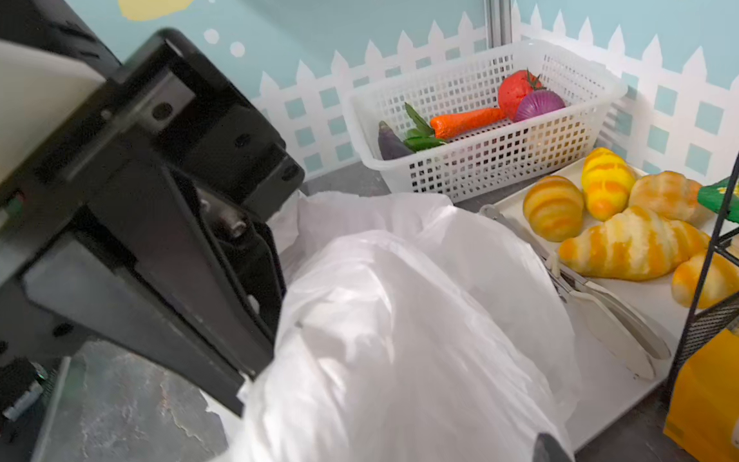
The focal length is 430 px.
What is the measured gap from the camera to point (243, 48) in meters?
0.684

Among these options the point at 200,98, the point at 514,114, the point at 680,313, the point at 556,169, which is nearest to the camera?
the point at 200,98

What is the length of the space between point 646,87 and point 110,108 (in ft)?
1.934

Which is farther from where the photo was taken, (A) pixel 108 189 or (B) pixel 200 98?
(B) pixel 200 98

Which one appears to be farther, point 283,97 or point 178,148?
point 283,97

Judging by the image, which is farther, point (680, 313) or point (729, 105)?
point (729, 105)

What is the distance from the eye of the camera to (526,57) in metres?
0.701

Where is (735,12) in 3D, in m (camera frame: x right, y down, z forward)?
(0.364, -0.203, 0.380)

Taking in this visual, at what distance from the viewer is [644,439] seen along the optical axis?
304 mm

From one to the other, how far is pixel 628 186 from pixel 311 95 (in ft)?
1.676

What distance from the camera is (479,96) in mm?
720

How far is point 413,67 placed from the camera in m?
0.771

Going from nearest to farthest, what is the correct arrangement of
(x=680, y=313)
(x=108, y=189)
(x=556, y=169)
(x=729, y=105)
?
(x=108, y=189) → (x=680, y=313) → (x=729, y=105) → (x=556, y=169)

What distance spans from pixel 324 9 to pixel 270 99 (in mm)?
160

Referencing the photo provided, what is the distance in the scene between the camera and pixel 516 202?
53.6cm

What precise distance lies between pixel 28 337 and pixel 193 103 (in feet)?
0.260

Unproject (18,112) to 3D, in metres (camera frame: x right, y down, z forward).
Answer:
(-0.082, -0.026, 0.114)

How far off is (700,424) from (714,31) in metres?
0.378

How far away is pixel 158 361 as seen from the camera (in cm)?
12.1

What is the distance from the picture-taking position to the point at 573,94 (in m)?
0.604

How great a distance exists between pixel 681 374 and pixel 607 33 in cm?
45.4

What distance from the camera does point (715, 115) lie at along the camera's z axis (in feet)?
1.422

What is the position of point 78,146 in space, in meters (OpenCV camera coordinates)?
(-0.080, -0.022, 0.133)
